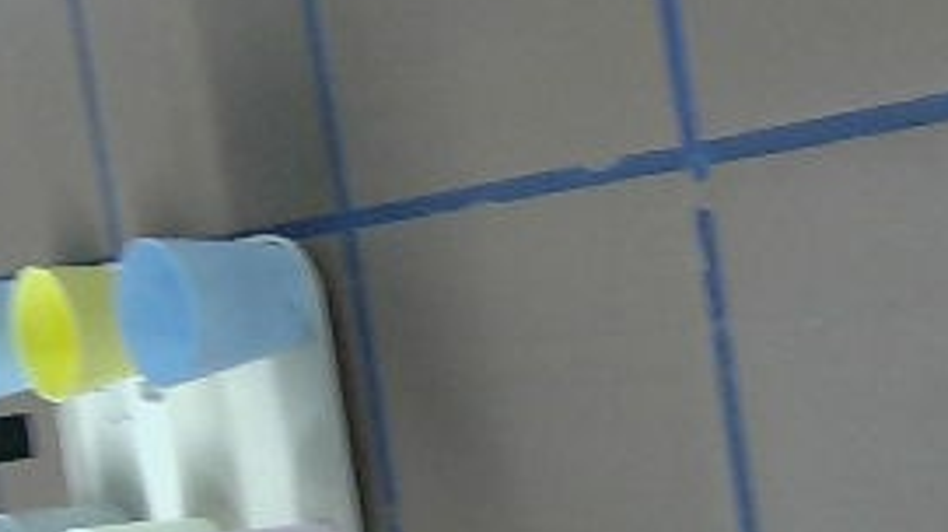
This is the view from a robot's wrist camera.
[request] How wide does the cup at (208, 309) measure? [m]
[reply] Around 0.066 meters
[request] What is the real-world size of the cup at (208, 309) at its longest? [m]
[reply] Around 0.099 meters
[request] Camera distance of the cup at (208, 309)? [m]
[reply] Around 0.813 meters
